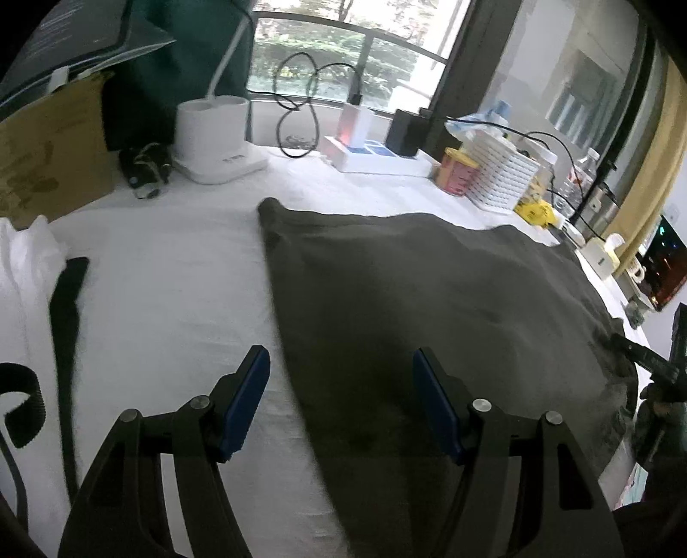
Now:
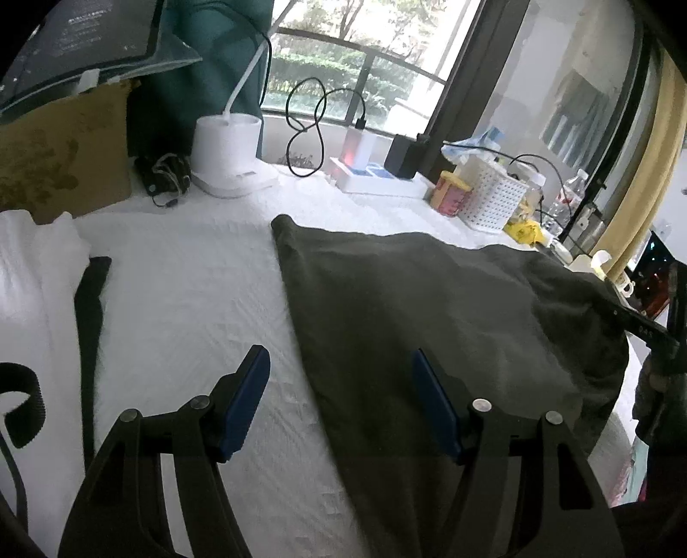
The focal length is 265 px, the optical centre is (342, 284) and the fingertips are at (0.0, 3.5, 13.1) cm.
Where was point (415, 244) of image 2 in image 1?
[418, 226]
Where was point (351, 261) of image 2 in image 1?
[345, 247]
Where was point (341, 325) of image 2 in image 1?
[332, 321]
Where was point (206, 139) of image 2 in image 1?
[189, 124]
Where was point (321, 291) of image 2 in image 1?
[310, 282]
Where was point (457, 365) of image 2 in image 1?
[458, 362]
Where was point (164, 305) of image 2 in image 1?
[143, 305]
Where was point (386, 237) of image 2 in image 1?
[386, 218]
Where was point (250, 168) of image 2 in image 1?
[238, 151]
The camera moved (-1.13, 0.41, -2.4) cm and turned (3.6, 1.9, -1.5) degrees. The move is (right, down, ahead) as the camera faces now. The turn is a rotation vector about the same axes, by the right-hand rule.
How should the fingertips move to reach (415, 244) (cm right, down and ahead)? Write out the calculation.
In image 1: (418, 226)
Lens distortion: small
Corrected for the turn = (418, 226) rotated by (-3.6, -1.9, 1.5) degrees = (409, 246)
Parallax in x = 409 − 415 = -6 px, too small to triangulate
Depth by eye ≈ 27.2 cm
Right of the camera ≈ 7.8 cm
Down from the camera ≈ -4.2 cm
Offset = (right, down, depth) − fingertips = (7.8, -4.2, 27.2) − (0.0, 3.5, 13.1) = (7.8, -7.7, 14.1) cm
Would closing now pinch that exact spot? no
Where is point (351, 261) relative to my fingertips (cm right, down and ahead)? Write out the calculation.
In image 1: (345, 247)
Lens distortion: small
Corrected for the turn = (345, 247) rotated by (-3.6, -1.9, 1.5) degrees = (337, 264)
Parallax in x = 337 − 351 = -14 px
Pixels from centre = 337 − 342 = -5 px
Depth = (focal length × move right − pixels from centre × move ahead) / parallax = (265 × (-1.13) − (-5) × (-2.4)) / (-14) = (-299.45 − 12) / (-14) = -311.45 / (-14) = 22.2 cm
Right of the camera = (x − centre x) × depth / focal length = (351 − 342) × 22.2 / 265 = 0.8 cm
Down from the camera = (y − centre y) × depth / focal length = (261 − 284) × 22.2 / 265 = -1.9 cm
Offset = (right, down, depth) − fingertips = (0.8, -1.9, 22.2) − (0.0, 3.5, 13.1) = (0.8, -5.4, 9.1) cm
Would closing now pinch that exact spot? no
